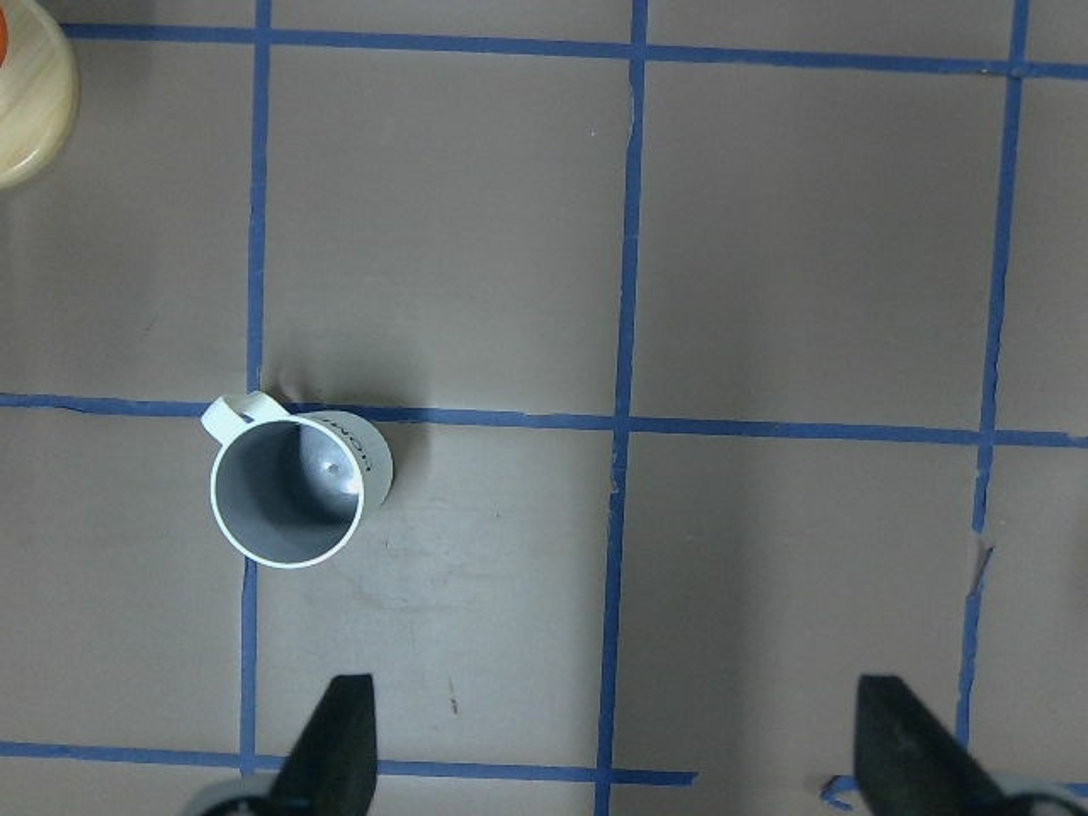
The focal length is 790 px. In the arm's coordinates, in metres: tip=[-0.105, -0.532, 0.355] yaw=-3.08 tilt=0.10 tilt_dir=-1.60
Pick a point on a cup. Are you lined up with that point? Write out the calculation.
Cup: pixel (296, 476)
Spot straight below the gripper: (567, 490)
Offset right in the image ≈ -0.181 m
Offset up in the image ≈ 0.012 m
Image right, in the arm's axes = (cos(yaw), sin(yaw)) = (cos(-3.08), sin(-3.08)) = (-0.998, -0.062)
Image up, in the arm's axes = (-sin(yaw), cos(yaw)) = (0.062, -0.998)
Move = offset right × image right + offset up × image up = -0.181 × (-0.998, -0.062) + 0.012 × (0.062, -0.998) = (0.181, -0.001) m
Goal = tip + move = (-0.105, -0.532) + (0.181, -0.001) = (0.076, -0.533) m
Length of the move = √(0.181² + (-0.001)²) = 0.181 m
Lined up (within 0.02 m)? 0.181 ≥ 0.02, so no
